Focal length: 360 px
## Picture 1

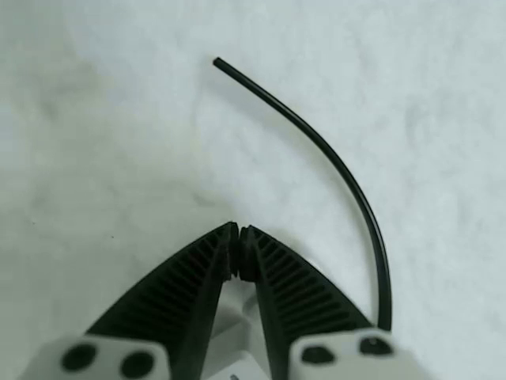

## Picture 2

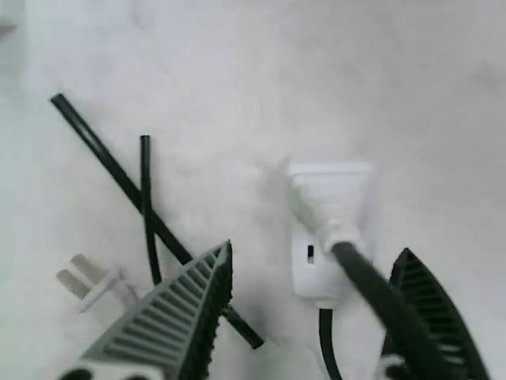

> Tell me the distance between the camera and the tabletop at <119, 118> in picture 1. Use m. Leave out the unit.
0.136
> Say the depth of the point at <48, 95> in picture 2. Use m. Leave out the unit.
0.160
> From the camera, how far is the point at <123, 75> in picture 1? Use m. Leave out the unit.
0.134
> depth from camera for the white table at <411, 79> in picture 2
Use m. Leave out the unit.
0.128
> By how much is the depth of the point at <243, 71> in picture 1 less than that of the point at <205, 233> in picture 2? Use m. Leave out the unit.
0.025
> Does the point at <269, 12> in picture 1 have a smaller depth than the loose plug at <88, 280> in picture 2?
Yes.
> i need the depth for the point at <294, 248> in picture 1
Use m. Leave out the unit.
0.137
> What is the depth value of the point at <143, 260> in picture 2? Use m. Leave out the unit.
0.167
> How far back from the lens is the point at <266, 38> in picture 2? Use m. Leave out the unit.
0.135
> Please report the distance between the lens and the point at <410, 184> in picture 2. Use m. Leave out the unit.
0.135
